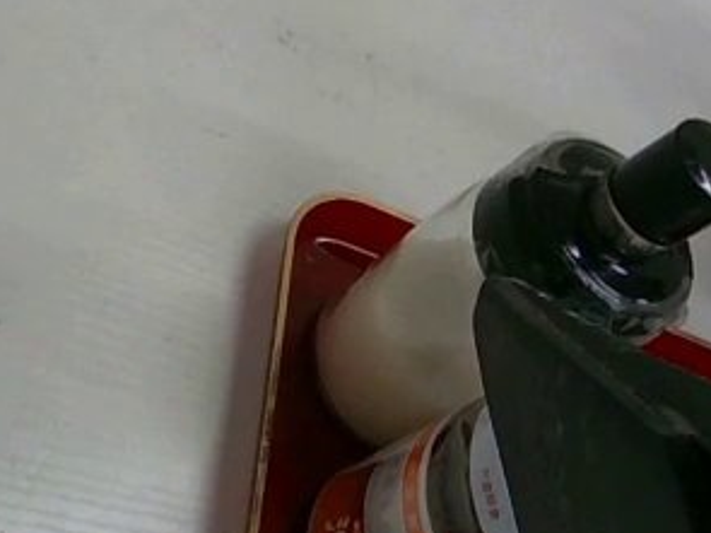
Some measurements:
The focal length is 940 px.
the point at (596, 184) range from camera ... 24.9 cm
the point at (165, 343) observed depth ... 29.8 cm
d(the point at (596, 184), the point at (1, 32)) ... 20.7 cm
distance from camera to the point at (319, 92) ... 38.9 cm
